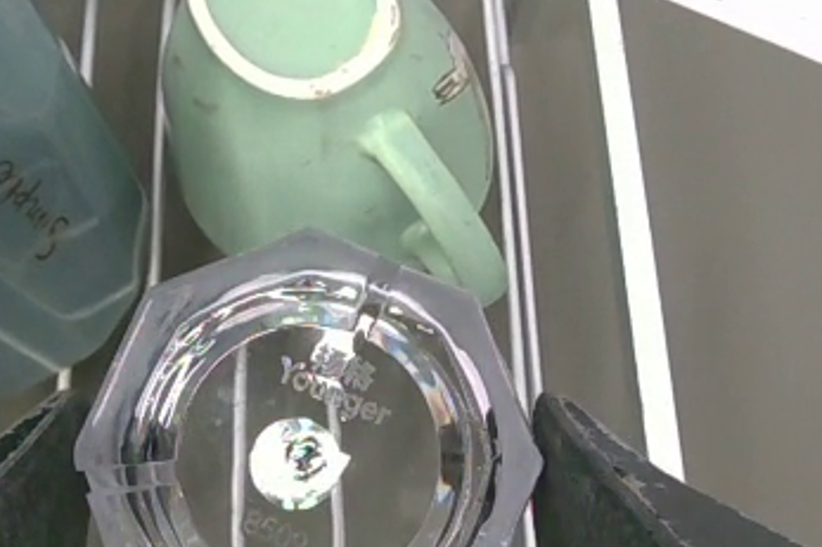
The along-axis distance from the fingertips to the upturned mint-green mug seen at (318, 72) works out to 3.1in.
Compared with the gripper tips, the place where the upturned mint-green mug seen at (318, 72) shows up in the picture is higher.
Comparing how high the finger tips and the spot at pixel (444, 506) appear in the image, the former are higher.
